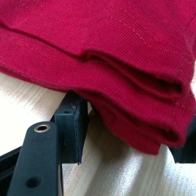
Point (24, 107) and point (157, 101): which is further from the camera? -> point (24, 107)
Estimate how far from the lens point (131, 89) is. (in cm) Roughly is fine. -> about 7 cm
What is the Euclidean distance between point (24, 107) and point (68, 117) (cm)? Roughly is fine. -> about 6 cm
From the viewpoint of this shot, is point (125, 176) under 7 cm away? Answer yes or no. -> no
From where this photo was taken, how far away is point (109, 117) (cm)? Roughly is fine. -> about 8 cm
